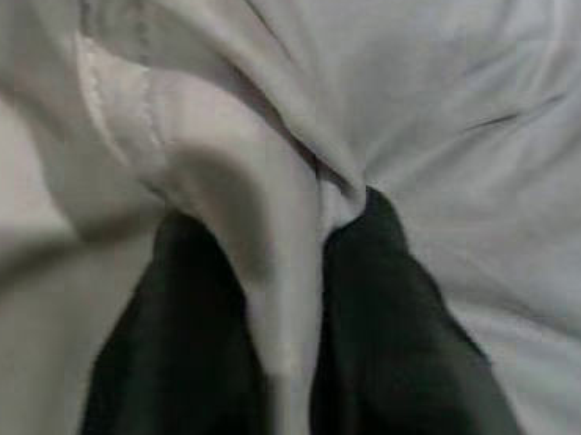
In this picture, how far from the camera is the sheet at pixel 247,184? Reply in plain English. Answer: Roughly 2.5 in from the viewpoint.
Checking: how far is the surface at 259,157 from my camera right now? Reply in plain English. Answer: About 2.5 in from the camera.
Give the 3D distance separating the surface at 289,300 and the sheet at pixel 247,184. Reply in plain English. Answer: ~0.5 in
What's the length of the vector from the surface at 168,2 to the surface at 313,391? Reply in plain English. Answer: Straight line: 1.6 in.
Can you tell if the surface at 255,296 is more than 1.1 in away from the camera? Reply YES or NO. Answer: YES
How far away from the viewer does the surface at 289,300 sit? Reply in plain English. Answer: Depth: 2.5 in.
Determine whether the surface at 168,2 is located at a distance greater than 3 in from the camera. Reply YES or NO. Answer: NO
